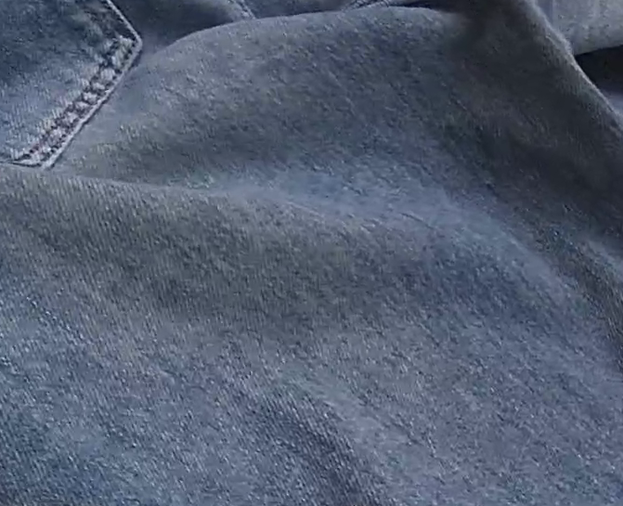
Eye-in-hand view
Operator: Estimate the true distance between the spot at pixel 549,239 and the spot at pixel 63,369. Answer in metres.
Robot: Straight line: 0.170 m.
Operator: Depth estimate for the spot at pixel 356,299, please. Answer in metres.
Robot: Its depth is about 0.211 m.
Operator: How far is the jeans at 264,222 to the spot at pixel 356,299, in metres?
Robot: That's roughly 0.036 m.
